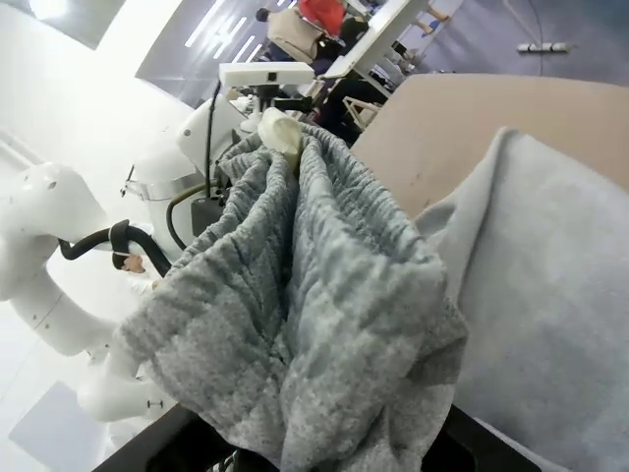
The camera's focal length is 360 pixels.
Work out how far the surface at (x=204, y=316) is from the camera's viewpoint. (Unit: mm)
About 80 millimetres.
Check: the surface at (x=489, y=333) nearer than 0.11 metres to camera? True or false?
False.
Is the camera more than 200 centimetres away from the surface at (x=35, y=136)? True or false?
True.
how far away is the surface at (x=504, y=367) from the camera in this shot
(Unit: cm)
Looks like 19.0 centimetres.
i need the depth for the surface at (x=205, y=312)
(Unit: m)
It's 0.081 metres away.
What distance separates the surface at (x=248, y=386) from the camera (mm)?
I'd say 79 millimetres.
